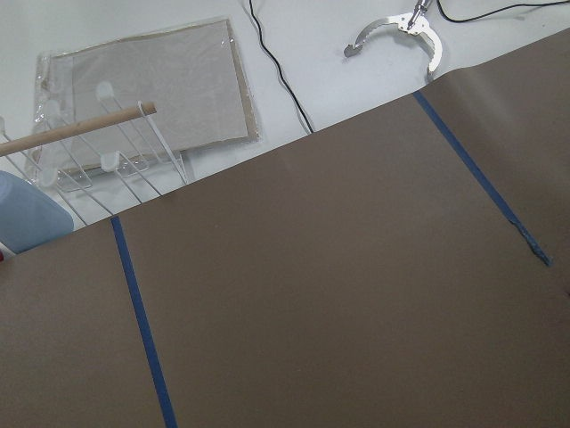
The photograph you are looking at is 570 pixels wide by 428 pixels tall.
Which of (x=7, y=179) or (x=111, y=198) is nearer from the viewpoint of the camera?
(x=7, y=179)

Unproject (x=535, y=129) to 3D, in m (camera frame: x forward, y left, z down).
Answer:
(0.494, -0.299, -0.104)

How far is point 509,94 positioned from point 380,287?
30.4 centimetres

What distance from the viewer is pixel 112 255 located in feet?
1.540

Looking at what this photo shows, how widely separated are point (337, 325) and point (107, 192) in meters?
0.409

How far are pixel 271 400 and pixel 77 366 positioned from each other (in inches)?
7.91

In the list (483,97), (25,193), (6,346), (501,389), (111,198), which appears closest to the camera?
(501,389)

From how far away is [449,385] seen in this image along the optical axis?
0.386m

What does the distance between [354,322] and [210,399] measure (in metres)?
0.159

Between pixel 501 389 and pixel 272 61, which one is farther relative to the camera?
pixel 272 61

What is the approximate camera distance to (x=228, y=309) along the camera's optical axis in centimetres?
43.3

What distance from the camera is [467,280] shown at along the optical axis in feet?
1.396

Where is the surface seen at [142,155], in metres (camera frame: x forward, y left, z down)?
(0.617, 0.213, -0.091)

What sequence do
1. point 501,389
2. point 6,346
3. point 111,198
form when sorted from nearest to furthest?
point 501,389
point 6,346
point 111,198

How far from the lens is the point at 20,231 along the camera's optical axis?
473 millimetres

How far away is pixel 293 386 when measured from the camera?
1.301 ft

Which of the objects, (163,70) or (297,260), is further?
(163,70)

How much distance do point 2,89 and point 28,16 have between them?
0.185m

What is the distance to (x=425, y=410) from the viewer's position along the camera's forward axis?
37.9cm

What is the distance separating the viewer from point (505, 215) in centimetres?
45.2

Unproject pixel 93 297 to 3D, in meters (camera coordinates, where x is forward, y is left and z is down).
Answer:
(0.450, 0.208, 0.088)

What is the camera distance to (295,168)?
0.497 m

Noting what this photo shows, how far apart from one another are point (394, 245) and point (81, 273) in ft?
1.142
